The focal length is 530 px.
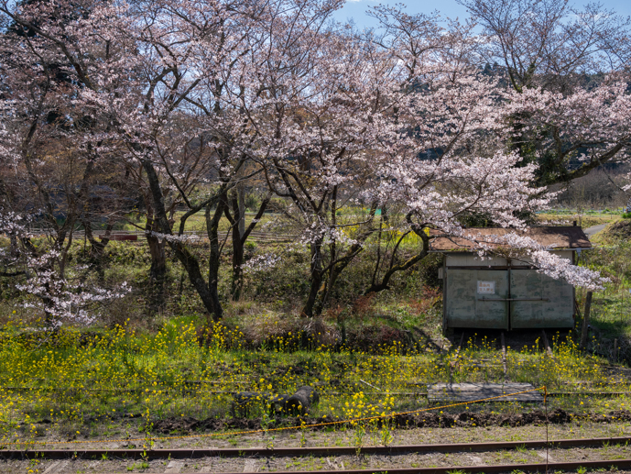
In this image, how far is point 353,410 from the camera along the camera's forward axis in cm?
823

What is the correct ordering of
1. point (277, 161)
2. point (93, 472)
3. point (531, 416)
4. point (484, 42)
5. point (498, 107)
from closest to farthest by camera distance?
point (93, 472)
point (531, 416)
point (277, 161)
point (498, 107)
point (484, 42)

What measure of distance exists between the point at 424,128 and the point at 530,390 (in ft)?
25.4

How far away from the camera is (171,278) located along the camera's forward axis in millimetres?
18648

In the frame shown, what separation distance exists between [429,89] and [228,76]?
6.29 meters

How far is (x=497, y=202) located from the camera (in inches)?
492

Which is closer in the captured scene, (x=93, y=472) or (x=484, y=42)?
(x=93, y=472)

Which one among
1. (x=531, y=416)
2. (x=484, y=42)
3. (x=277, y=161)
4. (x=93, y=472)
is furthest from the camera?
(x=484, y=42)

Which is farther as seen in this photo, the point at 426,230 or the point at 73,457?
the point at 426,230

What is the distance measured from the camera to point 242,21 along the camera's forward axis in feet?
43.7

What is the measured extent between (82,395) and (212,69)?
7.91 meters

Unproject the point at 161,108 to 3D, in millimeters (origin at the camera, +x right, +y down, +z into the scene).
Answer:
(-3987, -3352, 13934)

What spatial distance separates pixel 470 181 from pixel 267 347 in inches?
251

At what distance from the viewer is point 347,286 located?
17100 millimetres

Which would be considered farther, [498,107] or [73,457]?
[498,107]

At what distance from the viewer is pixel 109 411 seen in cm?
846

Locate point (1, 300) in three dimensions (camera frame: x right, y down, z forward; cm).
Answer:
(-948, 189, 1679)

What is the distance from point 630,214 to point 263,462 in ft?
92.5

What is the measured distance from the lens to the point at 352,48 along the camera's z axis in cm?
1507

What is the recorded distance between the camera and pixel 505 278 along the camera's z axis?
42.5 feet

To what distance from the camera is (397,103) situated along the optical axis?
45.0 feet

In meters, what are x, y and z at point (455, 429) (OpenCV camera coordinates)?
(2.05, 2.80, 7.71)

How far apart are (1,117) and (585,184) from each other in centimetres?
3892
